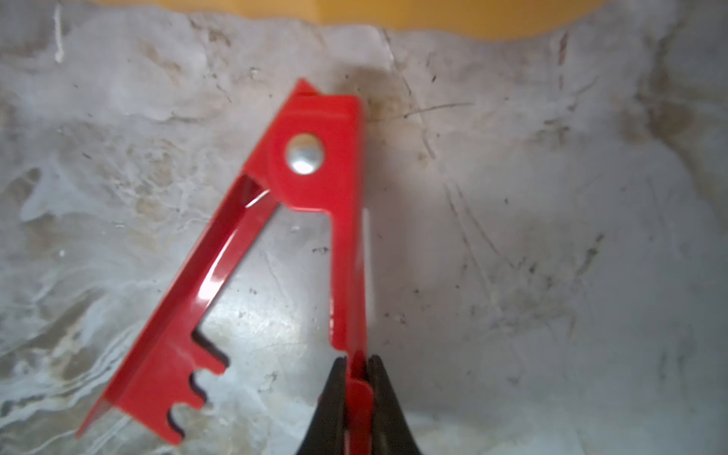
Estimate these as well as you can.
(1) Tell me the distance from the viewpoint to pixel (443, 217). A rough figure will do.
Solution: 9 cm
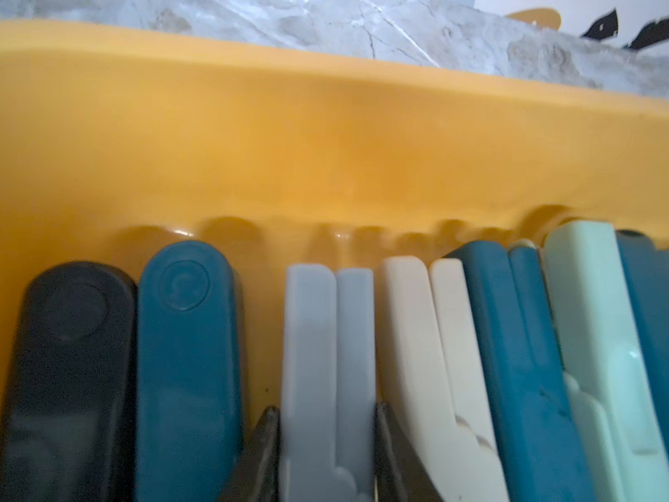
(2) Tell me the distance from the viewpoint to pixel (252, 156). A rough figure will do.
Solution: 9 cm
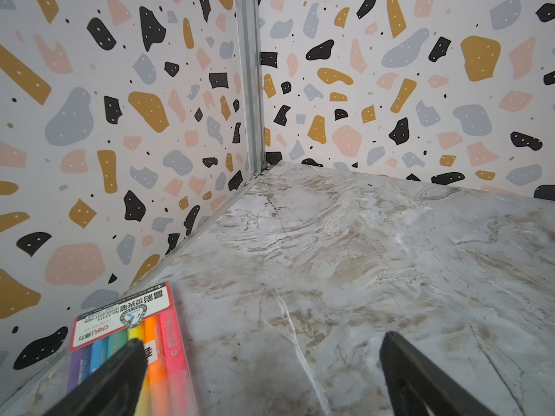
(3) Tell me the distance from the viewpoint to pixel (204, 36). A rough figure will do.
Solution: 37 cm
